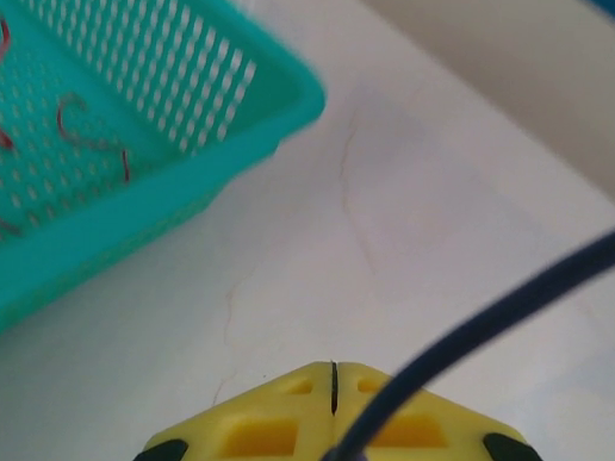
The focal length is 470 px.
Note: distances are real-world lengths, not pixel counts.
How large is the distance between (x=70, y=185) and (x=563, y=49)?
0.531 m

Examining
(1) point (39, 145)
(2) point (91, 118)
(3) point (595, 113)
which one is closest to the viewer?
(1) point (39, 145)

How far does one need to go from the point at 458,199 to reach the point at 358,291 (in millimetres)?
152

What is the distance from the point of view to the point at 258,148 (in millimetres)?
196

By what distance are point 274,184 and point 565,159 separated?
1.396ft

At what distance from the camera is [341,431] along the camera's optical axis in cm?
6.7

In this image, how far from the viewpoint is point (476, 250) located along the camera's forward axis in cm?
36.6

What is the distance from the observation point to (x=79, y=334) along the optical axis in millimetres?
228

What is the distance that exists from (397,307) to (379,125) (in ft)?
0.617

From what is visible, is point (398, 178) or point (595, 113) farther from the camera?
point (595, 113)

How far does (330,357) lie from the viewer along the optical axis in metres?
0.267

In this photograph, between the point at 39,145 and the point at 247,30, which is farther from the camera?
the point at 39,145

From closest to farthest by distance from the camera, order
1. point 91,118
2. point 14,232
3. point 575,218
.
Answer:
point 14,232
point 91,118
point 575,218

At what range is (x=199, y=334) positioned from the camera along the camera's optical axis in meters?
0.249

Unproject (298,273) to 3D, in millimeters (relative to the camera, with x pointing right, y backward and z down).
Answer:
(-5, -294, 26)

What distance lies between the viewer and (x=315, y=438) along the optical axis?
6.5 centimetres

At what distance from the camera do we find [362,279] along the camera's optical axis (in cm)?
30.9

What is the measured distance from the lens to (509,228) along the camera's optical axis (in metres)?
0.399

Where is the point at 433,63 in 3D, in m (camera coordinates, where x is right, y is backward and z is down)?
(0.149, -0.540, -0.197)

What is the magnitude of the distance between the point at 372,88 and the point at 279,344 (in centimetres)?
29.1

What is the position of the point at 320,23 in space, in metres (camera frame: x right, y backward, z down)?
(0.014, -0.498, -0.225)

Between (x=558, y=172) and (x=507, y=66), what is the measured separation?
0.537 ft

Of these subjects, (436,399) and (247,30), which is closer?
(436,399)
